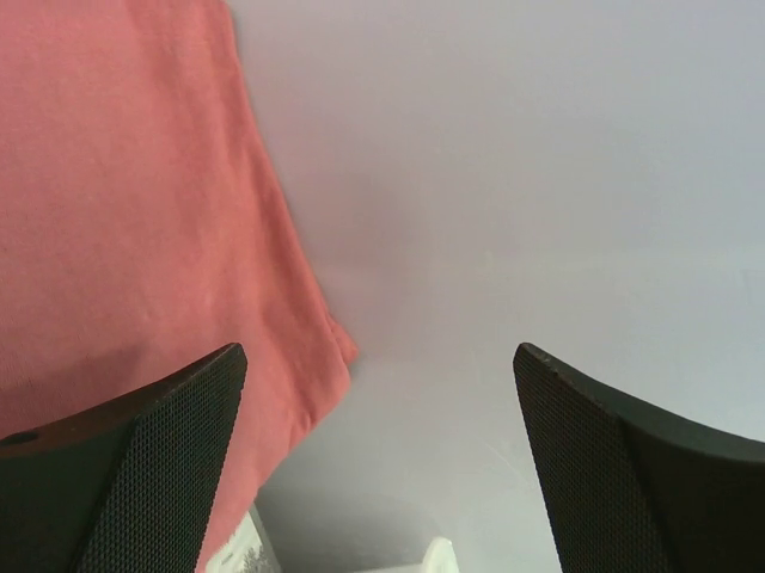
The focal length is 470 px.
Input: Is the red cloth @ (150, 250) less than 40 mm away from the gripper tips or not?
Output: no
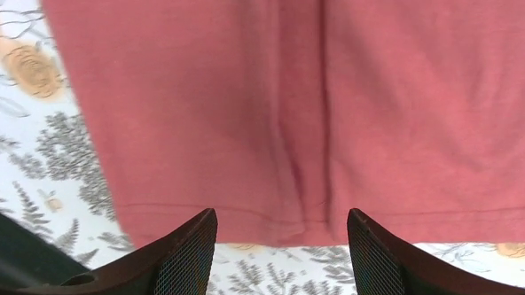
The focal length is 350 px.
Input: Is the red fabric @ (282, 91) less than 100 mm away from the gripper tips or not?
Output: yes
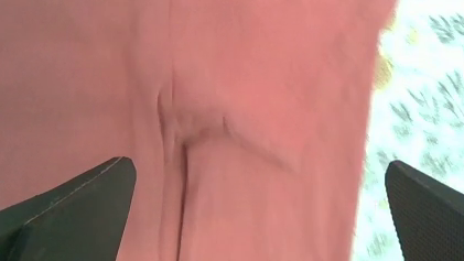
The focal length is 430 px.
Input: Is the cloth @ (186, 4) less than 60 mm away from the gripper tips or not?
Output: no
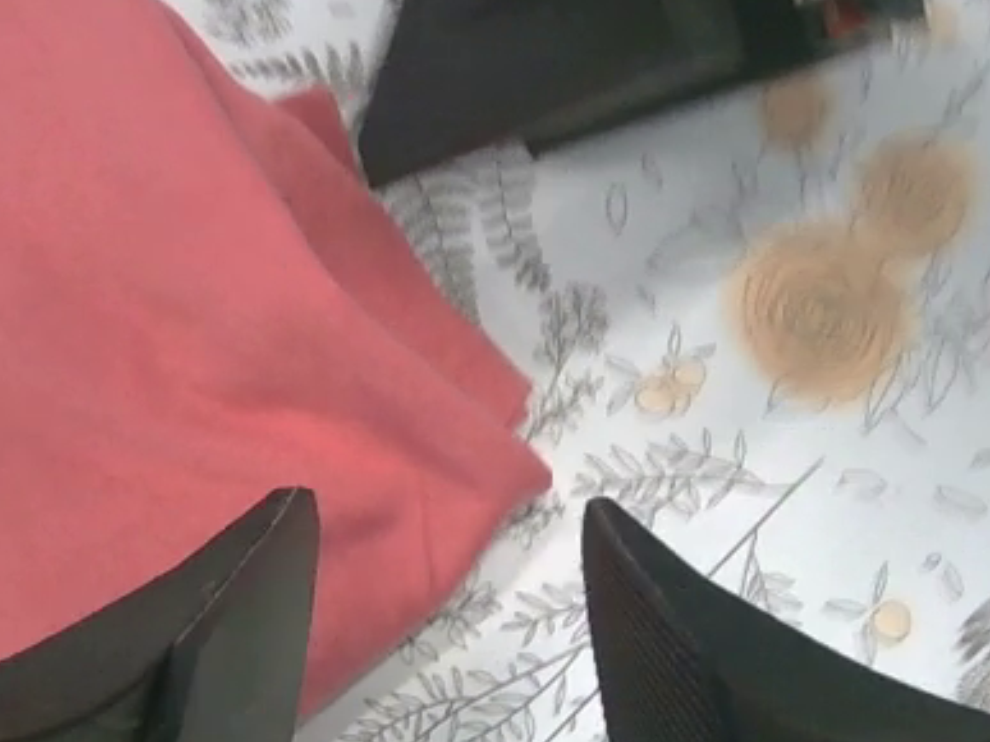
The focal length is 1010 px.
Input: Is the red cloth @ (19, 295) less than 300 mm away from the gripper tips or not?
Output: yes
